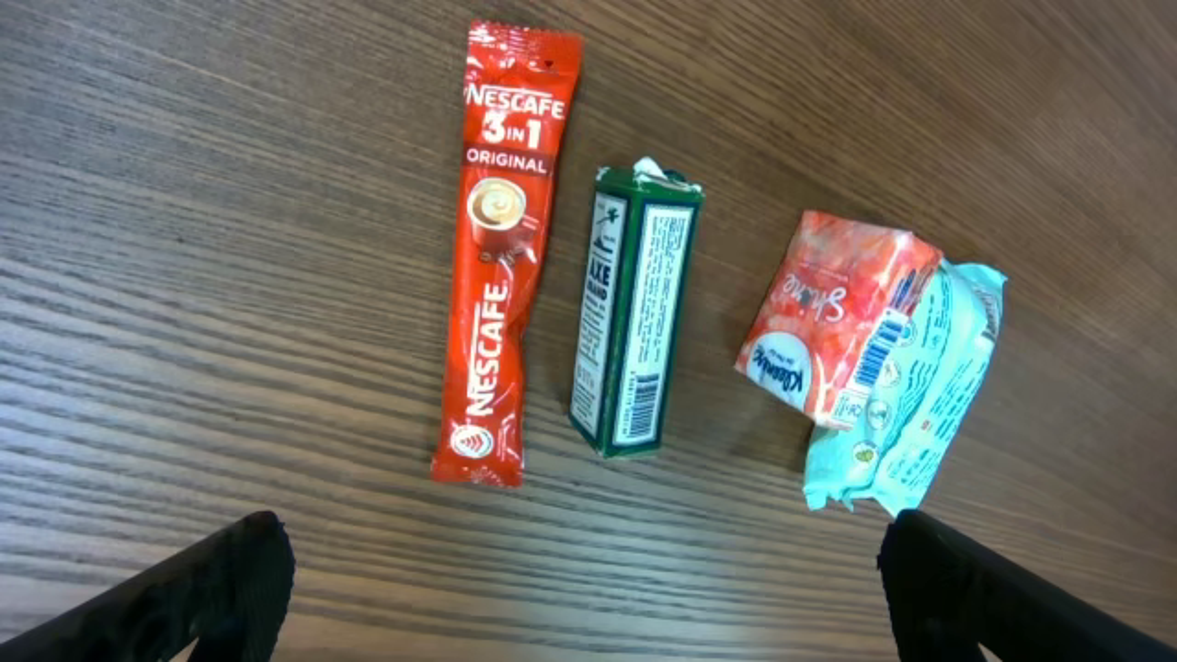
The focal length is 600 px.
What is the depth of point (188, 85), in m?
0.158
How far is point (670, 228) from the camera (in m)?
0.187
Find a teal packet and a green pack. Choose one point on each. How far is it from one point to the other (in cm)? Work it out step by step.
Teal packet: pixel (876, 460), depth ≈ 26.3 cm
Green pack: pixel (648, 203), depth ≈ 18.1 cm
Difference in the image plane ≈ 14.5 cm
Depth difference = 26.3 - 18.1 = 8.2 cm
Straight-line distance = √(difference in the image plane² + depth difference²) = √(14.5² + 8.2²) = 16.7 cm
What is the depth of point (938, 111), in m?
0.254
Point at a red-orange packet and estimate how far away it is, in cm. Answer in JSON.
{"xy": [521, 57], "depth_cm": 17.7}
